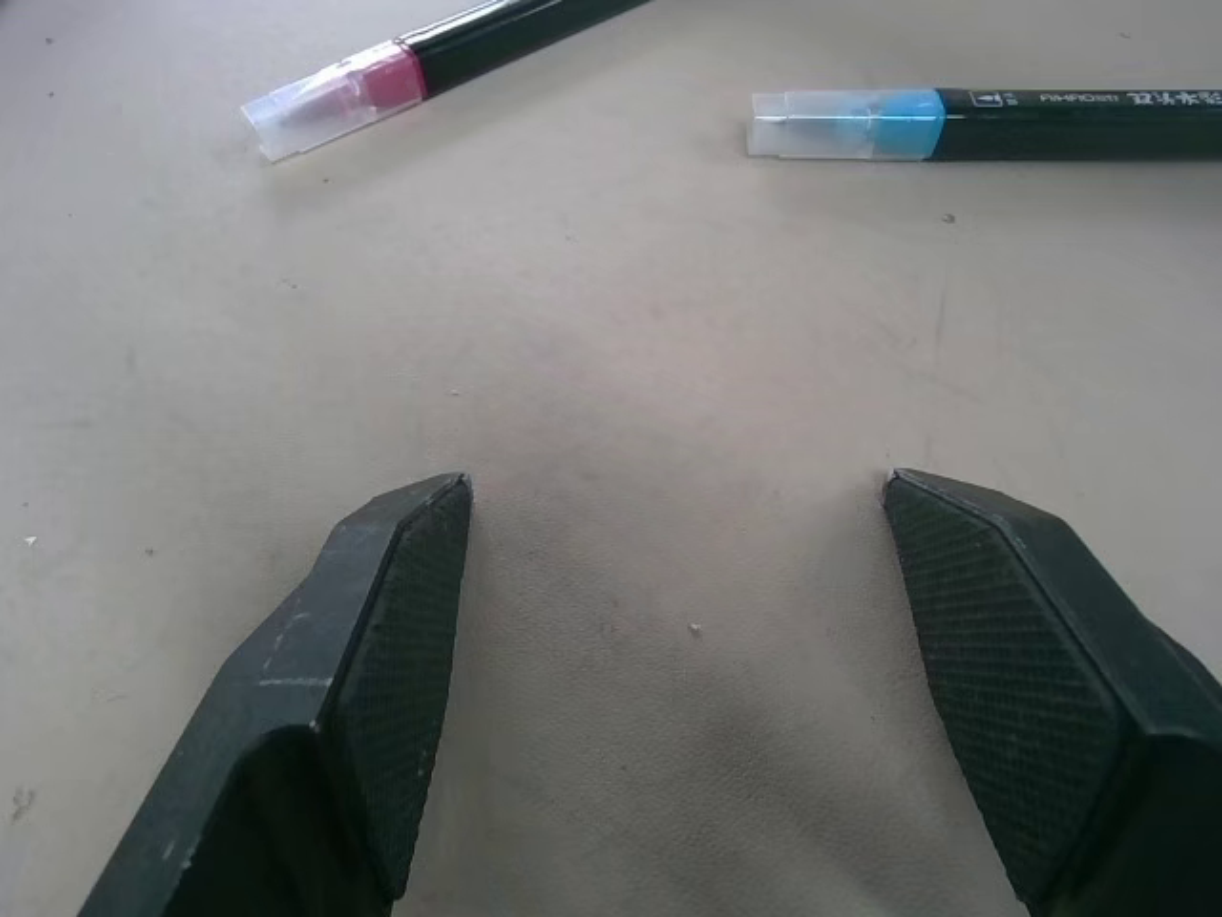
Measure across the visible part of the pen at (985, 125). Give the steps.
True span ≈ 1.1 cm
Opposite edges: (985, 90), (985, 159)
Apparent span = 159 − 90 = 69 px
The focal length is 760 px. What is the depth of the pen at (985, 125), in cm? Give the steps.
Depth = focal length × true span / apparent span = 760 × 1.1 / 69 = 12.1 cm
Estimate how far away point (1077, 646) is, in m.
0.062
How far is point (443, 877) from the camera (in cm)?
8.3
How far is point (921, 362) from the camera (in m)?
0.115
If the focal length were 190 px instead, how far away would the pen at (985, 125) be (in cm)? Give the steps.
Depth = focal length × true span / apparent span = 190 × 1.1 / 69 = 3.0 cm
